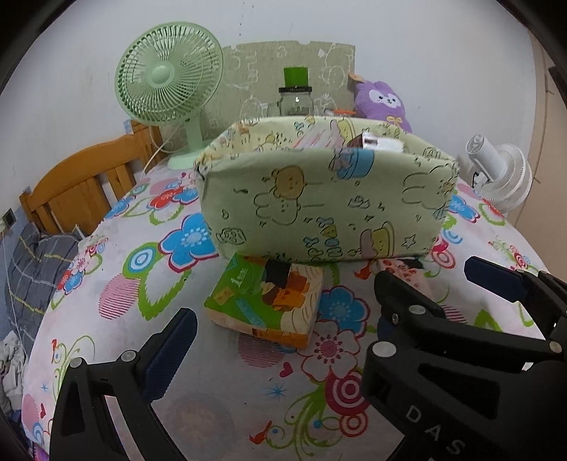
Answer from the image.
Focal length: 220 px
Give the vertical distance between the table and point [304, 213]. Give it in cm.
about 5.4 cm
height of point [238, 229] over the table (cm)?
about 4.7 cm
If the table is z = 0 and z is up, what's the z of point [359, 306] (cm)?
about 0.0 cm
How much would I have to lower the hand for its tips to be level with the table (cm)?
about 2.3 cm
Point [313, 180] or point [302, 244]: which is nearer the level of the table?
point [302, 244]
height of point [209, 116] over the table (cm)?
about 8.2 cm
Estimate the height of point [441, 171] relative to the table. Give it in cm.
about 8.9 cm
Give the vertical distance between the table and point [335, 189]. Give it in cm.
about 7.2 cm
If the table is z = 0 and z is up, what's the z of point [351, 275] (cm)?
about 0.0 cm
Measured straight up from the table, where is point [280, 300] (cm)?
about 2.1 cm
